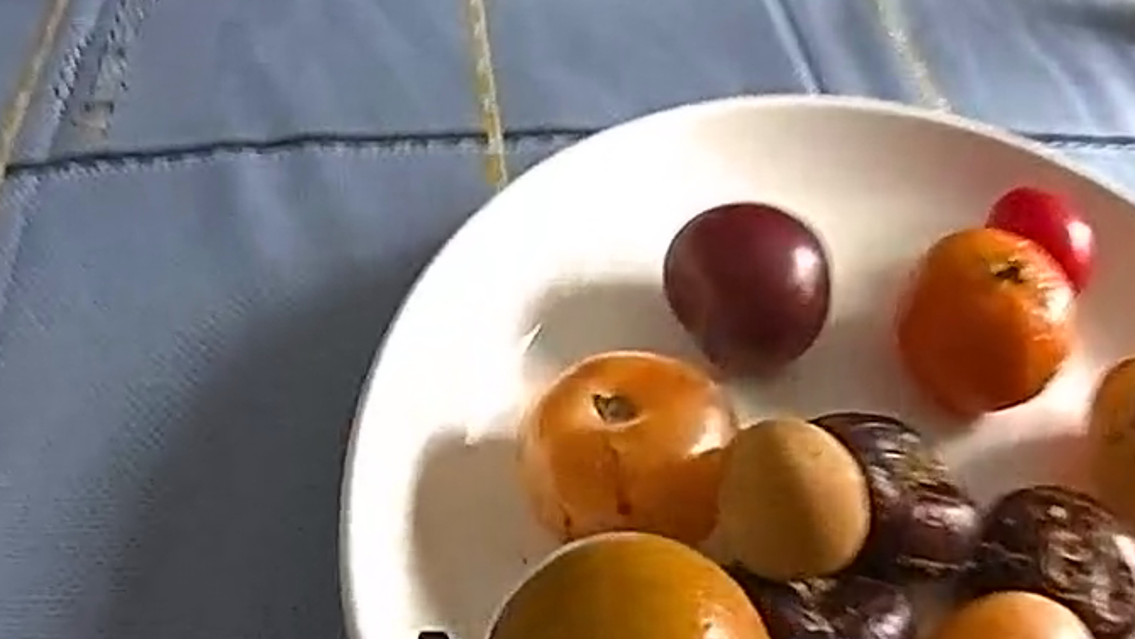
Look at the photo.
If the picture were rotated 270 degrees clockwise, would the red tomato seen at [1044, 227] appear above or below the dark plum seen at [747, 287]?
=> Above
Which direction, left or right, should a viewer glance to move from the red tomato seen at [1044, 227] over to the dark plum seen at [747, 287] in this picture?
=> Left
